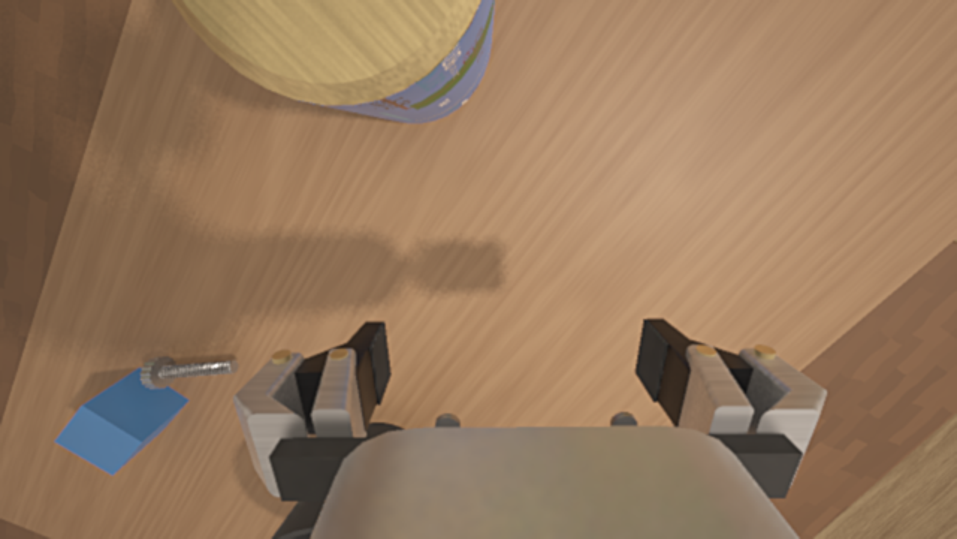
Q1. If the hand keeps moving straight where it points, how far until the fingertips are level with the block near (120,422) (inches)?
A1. 2.3

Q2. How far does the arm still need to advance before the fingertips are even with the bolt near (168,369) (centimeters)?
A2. 8.1

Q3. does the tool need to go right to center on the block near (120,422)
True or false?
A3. false

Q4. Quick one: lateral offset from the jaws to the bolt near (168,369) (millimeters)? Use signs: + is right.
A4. -199

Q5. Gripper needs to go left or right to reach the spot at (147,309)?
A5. left

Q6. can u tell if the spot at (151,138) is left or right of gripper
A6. left

